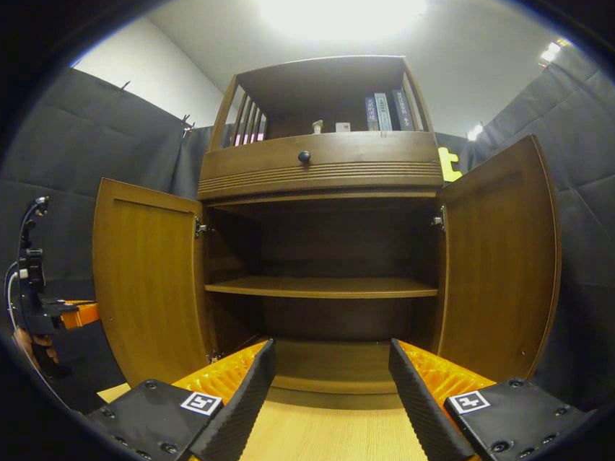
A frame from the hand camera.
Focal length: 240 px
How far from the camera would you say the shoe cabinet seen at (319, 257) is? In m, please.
0.801 metres
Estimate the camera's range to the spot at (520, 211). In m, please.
0.168 metres
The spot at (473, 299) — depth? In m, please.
0.266 metres
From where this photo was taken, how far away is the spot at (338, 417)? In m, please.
0.379 metres
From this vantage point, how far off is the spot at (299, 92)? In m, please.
0.737 metres
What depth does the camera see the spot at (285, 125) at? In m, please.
0.881 metres
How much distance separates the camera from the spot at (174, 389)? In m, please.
0.063 metres
